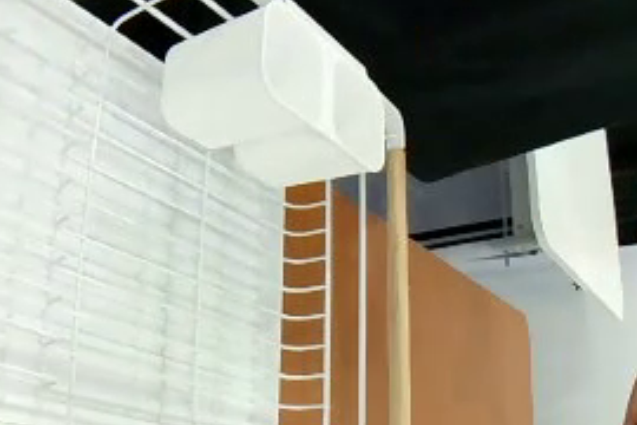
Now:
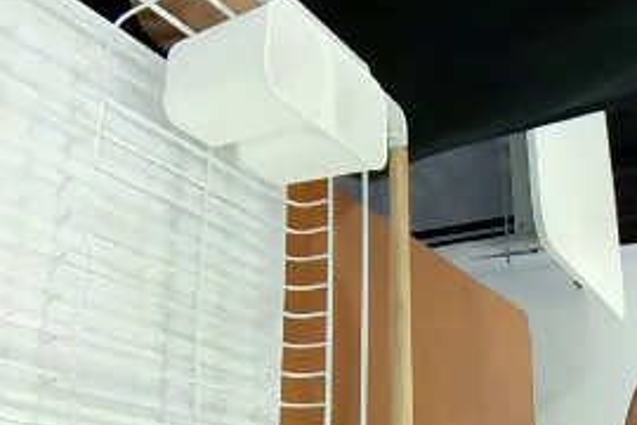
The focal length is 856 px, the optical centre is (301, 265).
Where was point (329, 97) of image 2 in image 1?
[326, 100]
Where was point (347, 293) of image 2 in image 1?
[345, 295]
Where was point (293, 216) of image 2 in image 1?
[291, 218]
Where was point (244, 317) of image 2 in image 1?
[242, 320]
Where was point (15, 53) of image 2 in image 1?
[13, 56]
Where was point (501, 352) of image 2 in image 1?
[499, 354]
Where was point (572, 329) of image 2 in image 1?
[570, 330]
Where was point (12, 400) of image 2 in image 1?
[11, 402]
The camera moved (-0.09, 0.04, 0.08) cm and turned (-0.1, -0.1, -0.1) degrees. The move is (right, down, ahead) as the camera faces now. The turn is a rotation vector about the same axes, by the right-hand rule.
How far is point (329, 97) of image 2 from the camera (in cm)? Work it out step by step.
Match in image 1: (326, 100)
Lens distortion: small
Corrected for the turn = (326, 100) rotated by (0.1, 0.1, 0.1) degrees = (328, 98)
Parallax in x = 328 - 329 = -1 px, too small to triangulate
Estimated depth ≈ 57.0 cm
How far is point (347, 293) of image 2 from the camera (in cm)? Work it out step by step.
Match in image 1: (345, 295)
Lens distortion: small
Corrected for the turn = (345, 295) rotated by (0.1, 0.1, 0.1) degrees = (346, 294)
Parallax in x = 346 - 347 = -1 px, too small to triangulate
Estimated depth ≈ 82.3 cm
